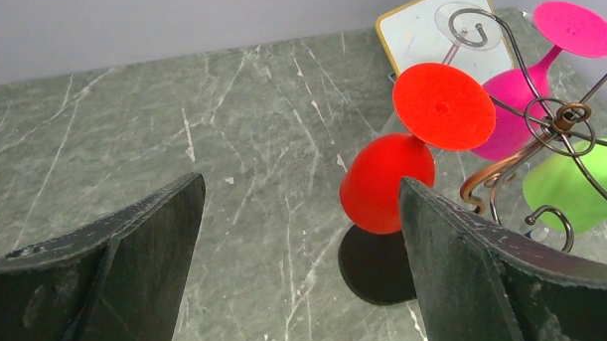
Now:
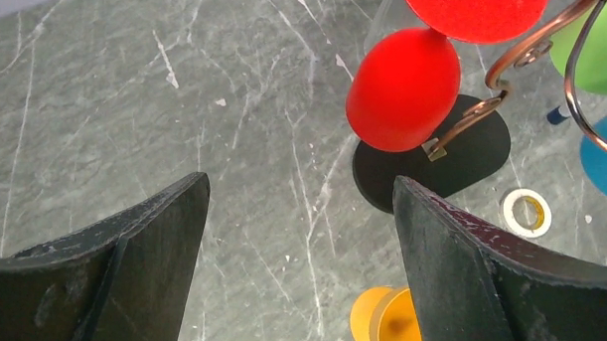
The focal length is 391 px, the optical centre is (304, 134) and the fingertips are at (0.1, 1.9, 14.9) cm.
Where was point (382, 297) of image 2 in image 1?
out of view
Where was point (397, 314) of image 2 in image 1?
out of view
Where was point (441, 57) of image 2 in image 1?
[421, 159]
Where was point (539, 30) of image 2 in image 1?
[503, 159]
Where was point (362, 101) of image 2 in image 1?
[354, 185]
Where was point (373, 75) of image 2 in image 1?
[365, 165]
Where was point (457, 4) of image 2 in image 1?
[432, 120]
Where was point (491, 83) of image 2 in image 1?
[464, 195]
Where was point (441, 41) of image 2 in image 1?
[421, 146]
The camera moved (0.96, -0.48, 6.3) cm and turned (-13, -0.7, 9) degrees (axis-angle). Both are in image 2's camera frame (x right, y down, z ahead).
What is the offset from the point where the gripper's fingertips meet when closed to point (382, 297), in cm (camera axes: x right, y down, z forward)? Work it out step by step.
Same point in image 1: out of view, so can't triangulate
Estimated depth ~ 32.0 cm
Right of the camera = (x - centre x) * depth / focal length = (382 - 304) * 32.0 / 391 = 6.4 cm
Down from the camera = (y - centre y) * depth / focal length = (297 - 134) * 32.0 / 391 = 13.3 cm
From the fingertips = (right, down, depth) - fingertips = (6.4, 13.3, 32.0) - (0.1, 1.9, 14.9) = (6.3, 11.4, 17.1) cm
Between the fingers? no
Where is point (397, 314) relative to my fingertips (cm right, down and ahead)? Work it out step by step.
Same point in image 1: out of view, so can't triangulate
Estimated depth ~ 30.9 cm
Right of the camera ~ 7.5 cm
Down from the camera ~ 14.3 cm
From the fingertips = (right, down, depth) - fingertips = (7.5, 14.3, 30.9) - (0.1, 1.9, 14.9) = (7.4, 12.4, 16.0) cm
Between the fingers? no
